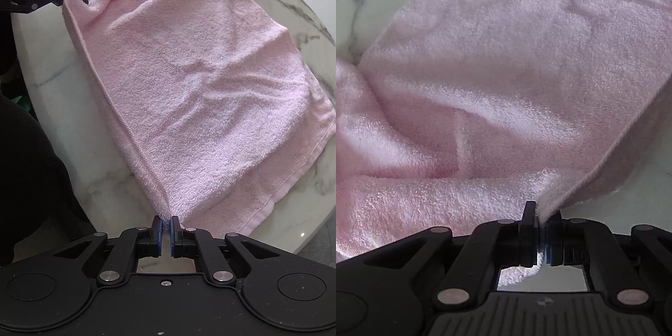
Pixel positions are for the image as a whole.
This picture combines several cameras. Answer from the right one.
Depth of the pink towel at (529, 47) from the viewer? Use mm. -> Its depth is about 227 mm.
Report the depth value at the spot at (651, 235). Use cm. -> The camera is 8.8 cm from the spot at (651, 235).
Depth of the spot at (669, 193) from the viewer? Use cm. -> Roughly 16.8 cm from the viewpoint.
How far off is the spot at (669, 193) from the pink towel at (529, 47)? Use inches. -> 5.9 in or so.
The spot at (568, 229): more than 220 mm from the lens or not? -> no
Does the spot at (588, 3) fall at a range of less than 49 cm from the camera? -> yes
